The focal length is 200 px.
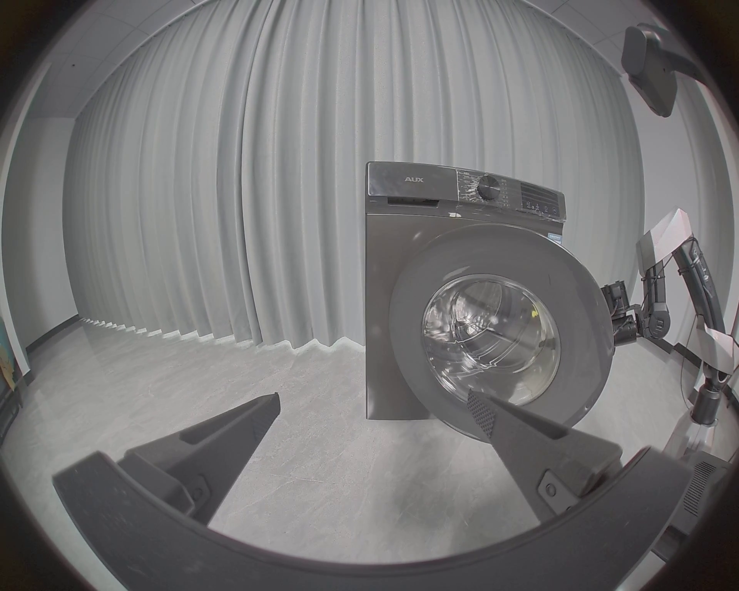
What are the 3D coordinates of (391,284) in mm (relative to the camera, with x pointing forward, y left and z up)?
(501, -55, 27)

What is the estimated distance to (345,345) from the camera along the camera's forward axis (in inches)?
46.78

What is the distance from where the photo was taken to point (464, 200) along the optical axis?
16.42 inches

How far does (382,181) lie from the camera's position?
415 millimetres

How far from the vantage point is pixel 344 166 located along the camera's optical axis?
85.8 cm

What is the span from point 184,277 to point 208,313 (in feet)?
0.90

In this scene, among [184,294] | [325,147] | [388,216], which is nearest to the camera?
[388,216]

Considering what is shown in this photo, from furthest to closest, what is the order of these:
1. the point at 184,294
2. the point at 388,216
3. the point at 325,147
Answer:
the point at 184,294, the point at 325,147, the point at 388,216

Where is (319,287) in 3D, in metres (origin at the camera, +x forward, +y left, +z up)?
(1.035, 0.261, 0.040)

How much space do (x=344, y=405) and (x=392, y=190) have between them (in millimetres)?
789

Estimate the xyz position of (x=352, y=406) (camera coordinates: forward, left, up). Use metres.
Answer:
(0.756, 0.068, -0.457)

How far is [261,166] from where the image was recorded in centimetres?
82.7

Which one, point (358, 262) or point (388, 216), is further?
point (358, 262)

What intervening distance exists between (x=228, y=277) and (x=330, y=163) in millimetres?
824

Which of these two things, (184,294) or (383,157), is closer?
(383,157)

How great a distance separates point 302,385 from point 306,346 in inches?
13.14

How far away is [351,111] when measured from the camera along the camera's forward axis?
74.5 centimetres

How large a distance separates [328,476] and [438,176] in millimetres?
885

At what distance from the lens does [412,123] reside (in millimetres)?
790

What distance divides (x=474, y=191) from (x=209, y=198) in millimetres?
1233

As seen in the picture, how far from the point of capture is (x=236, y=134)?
723 mm

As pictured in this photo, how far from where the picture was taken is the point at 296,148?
32.38 inches

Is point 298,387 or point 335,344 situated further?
point 335,344
